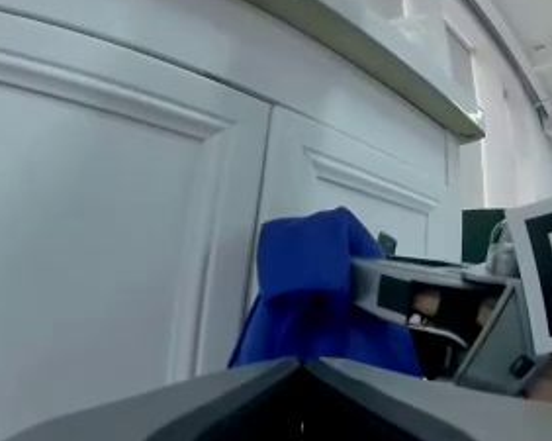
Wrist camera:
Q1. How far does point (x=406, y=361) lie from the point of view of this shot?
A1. around 16.6 centimeters

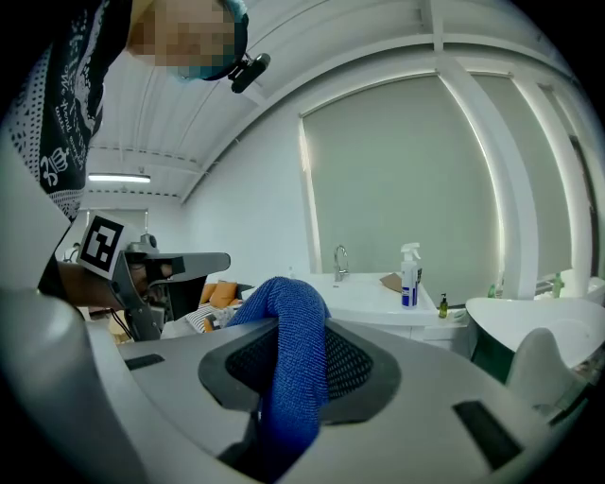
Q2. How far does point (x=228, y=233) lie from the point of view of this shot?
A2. around 195.3 centimeters

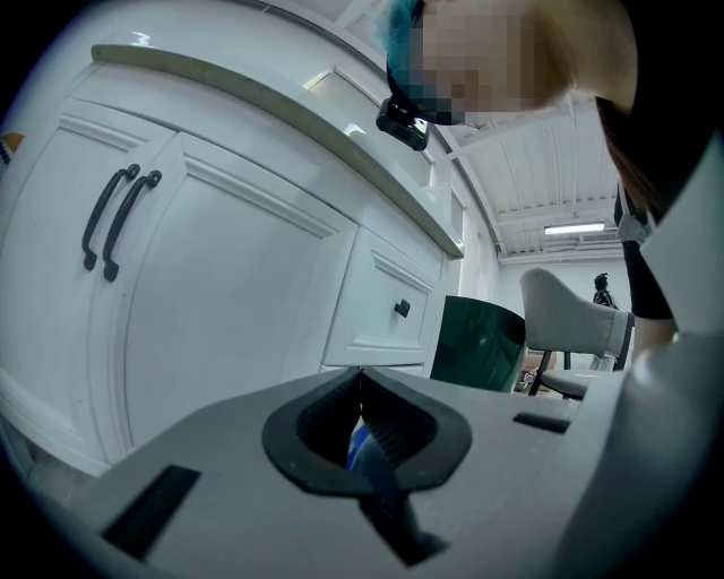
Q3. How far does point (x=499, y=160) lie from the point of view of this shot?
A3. around 163.8 centimeters

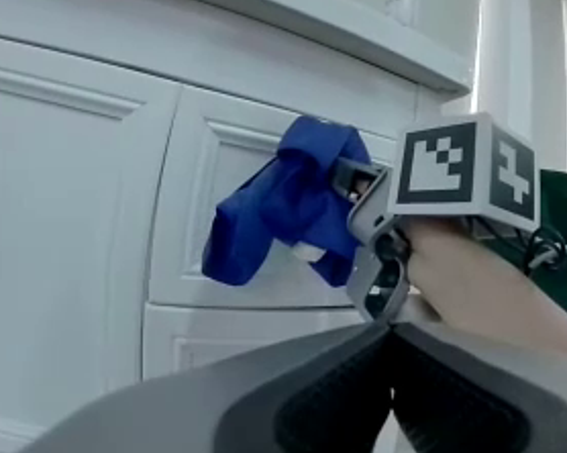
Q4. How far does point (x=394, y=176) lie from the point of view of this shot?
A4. around 18.6 centimeters

